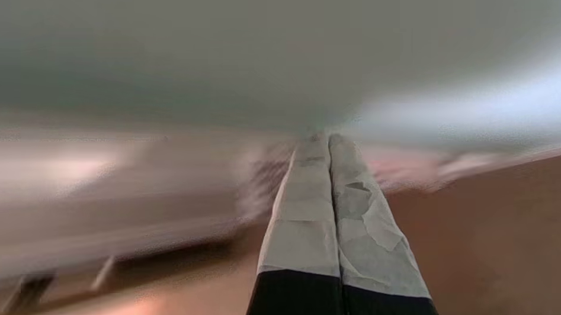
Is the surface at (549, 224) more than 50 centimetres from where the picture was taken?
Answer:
Yes.
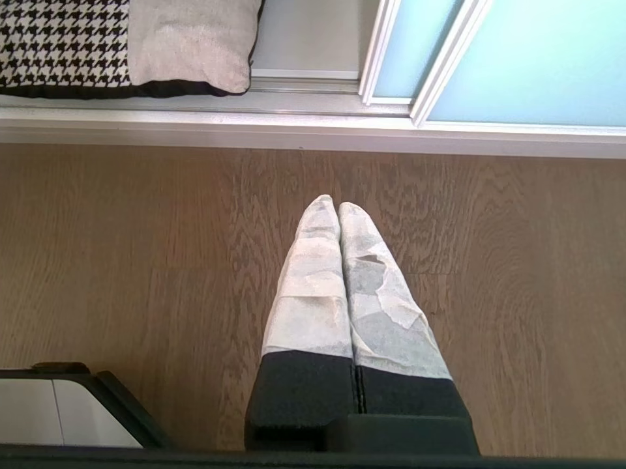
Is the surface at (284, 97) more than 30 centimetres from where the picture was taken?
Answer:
Yes.
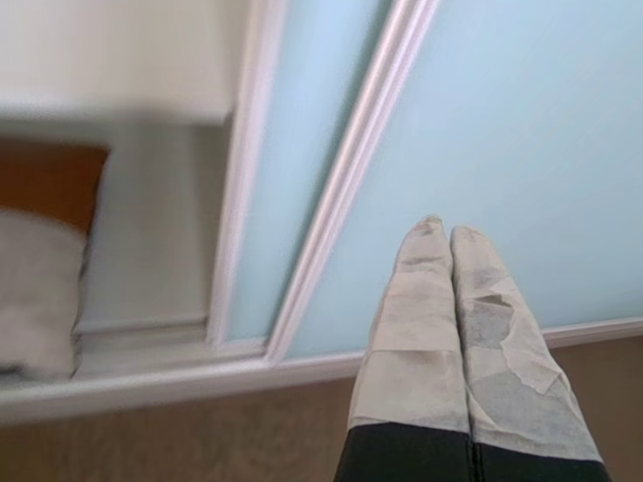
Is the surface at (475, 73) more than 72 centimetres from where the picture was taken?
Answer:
No.
